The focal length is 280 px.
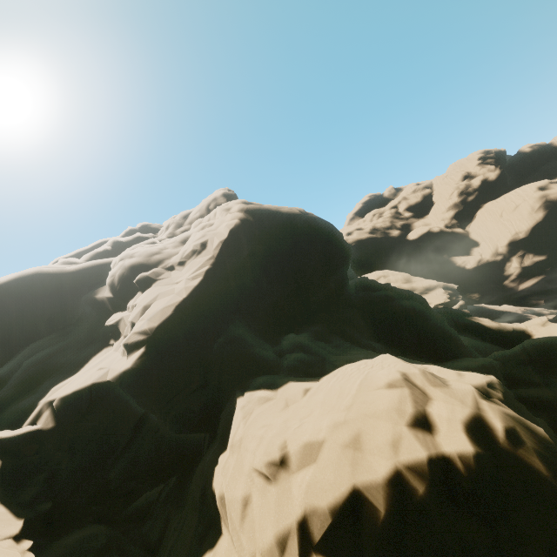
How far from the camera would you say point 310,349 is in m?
13.6

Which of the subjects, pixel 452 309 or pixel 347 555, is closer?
pixel 347 555

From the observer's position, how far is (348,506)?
18.2 ft

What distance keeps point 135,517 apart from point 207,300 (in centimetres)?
952

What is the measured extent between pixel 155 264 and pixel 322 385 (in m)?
16.9

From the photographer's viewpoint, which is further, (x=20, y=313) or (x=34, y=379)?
(x=20, y=313)

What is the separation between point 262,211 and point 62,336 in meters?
17.7

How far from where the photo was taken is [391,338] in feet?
64.3

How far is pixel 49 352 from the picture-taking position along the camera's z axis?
56.7 ft

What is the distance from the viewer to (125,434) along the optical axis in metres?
11.2

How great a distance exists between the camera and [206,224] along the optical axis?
81.7ft

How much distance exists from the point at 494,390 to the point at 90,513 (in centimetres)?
1443

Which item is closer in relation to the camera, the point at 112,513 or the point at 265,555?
the point at 265,555

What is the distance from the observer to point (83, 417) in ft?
37.4

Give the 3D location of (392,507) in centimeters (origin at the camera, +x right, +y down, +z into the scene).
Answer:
(223, 447, 543)

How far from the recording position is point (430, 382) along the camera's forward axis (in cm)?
784

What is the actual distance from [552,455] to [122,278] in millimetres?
23258

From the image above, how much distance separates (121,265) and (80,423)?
13441mm

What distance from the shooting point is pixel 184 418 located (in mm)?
10328

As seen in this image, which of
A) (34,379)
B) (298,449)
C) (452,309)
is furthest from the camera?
(452,309)

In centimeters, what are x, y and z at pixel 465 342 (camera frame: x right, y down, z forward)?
(1675, 574, 2498)

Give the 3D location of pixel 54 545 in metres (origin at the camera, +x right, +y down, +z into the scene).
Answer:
(-6.88, 8.19, 8.55)

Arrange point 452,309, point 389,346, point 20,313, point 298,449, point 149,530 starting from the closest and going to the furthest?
1. point 298,449
2. point 149,530
3. point 389,346
4. point 20,313
5. point 452,309
